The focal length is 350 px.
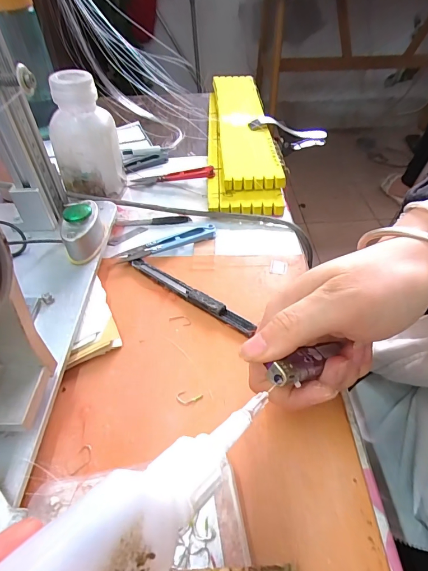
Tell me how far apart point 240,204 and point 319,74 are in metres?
1.601

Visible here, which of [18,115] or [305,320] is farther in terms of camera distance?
[18,115]

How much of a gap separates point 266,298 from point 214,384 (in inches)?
3.49

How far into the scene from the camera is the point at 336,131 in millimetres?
1895

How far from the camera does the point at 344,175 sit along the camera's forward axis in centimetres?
167.8

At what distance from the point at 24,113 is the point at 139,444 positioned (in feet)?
0.871

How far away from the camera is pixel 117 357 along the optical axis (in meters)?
0.251

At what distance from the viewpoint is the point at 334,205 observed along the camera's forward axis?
149.5 centimetres

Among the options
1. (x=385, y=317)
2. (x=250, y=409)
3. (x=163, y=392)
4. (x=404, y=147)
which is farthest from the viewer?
(x=404, y=147)

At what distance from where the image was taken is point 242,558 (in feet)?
0.554

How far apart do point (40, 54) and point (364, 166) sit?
1.648 meters

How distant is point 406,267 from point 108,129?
0.297 m

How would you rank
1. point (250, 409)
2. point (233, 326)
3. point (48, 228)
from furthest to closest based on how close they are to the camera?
point (48, 228), point (233, 326), point (250, 409)

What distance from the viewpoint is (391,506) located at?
274 millimetres

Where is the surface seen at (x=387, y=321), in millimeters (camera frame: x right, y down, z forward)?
(84, 17, 169)

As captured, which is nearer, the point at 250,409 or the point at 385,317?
the point at 250,409

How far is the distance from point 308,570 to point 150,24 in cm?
198.2

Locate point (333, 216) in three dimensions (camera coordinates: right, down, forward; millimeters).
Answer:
(493, -287, 1454)

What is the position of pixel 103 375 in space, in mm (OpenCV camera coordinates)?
(-76, 62, 241)

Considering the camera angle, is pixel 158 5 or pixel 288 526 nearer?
pixel 288 526

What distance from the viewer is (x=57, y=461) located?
204 millimetres

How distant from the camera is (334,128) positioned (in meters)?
1.905

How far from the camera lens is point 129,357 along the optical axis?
252 mm
